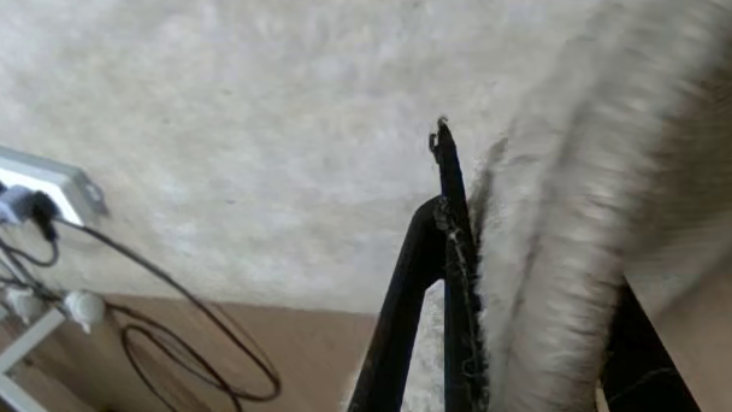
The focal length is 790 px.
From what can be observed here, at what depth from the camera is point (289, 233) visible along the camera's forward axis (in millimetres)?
670

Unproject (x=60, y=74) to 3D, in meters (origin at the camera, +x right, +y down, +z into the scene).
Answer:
(-0.267, -0.114, 0.726)

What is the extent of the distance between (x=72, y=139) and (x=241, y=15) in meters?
0.35

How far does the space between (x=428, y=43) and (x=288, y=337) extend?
0.46 metres

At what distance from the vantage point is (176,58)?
60.2 centimetres

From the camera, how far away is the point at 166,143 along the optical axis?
69.5 centimetres

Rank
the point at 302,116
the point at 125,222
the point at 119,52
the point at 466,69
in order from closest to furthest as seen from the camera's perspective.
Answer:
the point at 466,69, the point at 302,116, the point at 119,52, the point at 125,222

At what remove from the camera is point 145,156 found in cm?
73.3

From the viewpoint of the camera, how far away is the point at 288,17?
19.67 inches

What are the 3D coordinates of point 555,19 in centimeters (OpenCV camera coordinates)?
(9.4, -9.1, 38.5)

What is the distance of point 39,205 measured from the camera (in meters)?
0.85

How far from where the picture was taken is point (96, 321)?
43.47 inches

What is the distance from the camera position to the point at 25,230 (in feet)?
3.43

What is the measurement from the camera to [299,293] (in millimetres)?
734

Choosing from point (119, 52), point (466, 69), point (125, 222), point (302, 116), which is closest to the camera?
point (466, 69)

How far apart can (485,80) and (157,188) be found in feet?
1.39

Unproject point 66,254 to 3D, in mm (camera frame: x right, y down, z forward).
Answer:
(-385, 66, 1052)

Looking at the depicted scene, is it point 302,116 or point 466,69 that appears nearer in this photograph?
point 466,69

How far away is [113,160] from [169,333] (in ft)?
1.07

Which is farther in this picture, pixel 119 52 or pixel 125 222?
pixel 125 222

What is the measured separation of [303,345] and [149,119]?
28.0cm

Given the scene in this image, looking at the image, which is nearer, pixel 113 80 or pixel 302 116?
pixel 302 116
